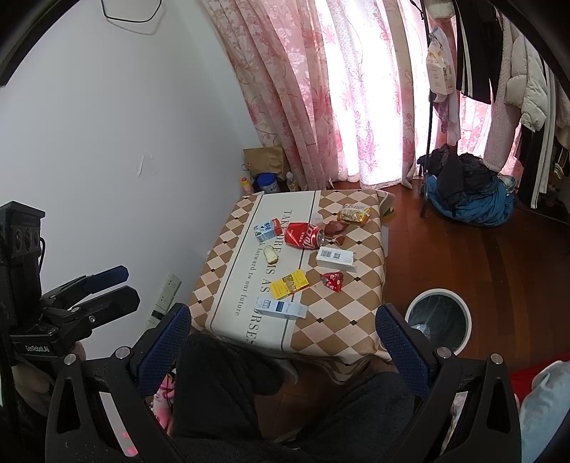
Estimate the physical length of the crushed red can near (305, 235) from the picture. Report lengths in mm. 119 mm
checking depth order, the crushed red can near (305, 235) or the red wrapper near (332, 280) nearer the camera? the red wrapper
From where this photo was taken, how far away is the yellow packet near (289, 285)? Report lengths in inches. 22.9 in
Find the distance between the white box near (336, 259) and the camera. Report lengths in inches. 22.2 in
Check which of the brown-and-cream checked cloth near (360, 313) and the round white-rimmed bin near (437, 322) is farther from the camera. the round white-rimmed bin
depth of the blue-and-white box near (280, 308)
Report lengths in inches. 20.6 in
